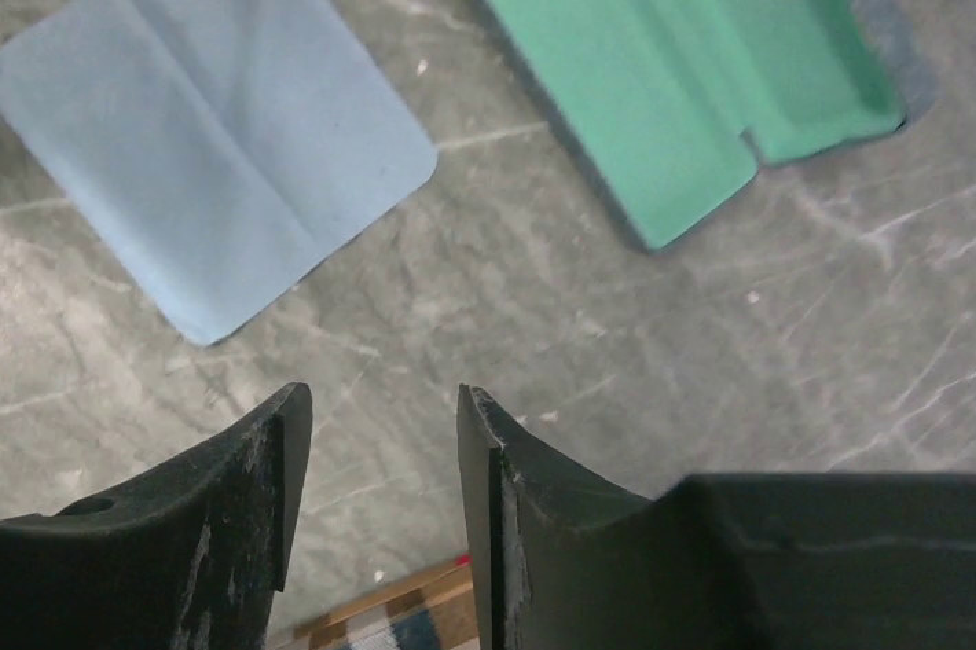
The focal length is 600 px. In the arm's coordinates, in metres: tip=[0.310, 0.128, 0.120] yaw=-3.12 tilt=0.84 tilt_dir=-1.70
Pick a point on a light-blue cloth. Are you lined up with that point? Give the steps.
Light-blue cloth: at (215, 122)
Spot straight below the gripper: (353, 360)
Gap right in the picture ~ -0.056 m
Gap up in the picture ~ 0.098 m
Picture right, in the arm's axes = (cos(yaw), sin(yaw)) = (cos(-3.12), sin(-3.12)) = (-1.000, -0.022)
Picture up, in the arm's axes = (-sin(yaw), cos(yaw)) = (0.022, -1.000)
Move = gap right * picture right + gap up * picture up = -0.056 * (-1.000, -0.022) + 0.098 * (0.022, -1.000) = (0.058, -0.097) m
New position = tip + move = (0.310, 0.128) + (0.058, -0.097) = (0.368, 0.031) m
Distance to move = sqrt(0.058**2 + (-0.097)**2) = 0.113 m
Lined up (within 0.02 m)? 0.113 >= 0.02, so no
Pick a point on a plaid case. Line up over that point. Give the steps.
Plaid case: at (414, 621)
Spot straight below the gripper: (353, 360)
Gap right in the picture ~ 0.022 m
Gap up in the picture ~ -0.103 m
Picture right, in the arm's axes = (cos(yaw), sin(yaw)) = (cos(-3.12), sin(-3.12)) = (-1.000, -0.022)
Picture up, in the arm's axes = (-sin(yaw), cos(yaw)) = (0.022, -1.000)
Move = gap right * picture right + gap up * picture up = 0.022 * (-1.000, -0.022) + (-0.103) * (0.022, -1.000) = (-0.024, 0.103) m
New position = tip + move = (0.310, 0.128) + (-0.024, 0.103) = (0.286, 0.231) m
Distance to move = sqrt((-0.024)**2 + 0.103**2) = 0.106 m
Lined up before the move (within 0.02 m)? 0.106 >= 0.02, so no
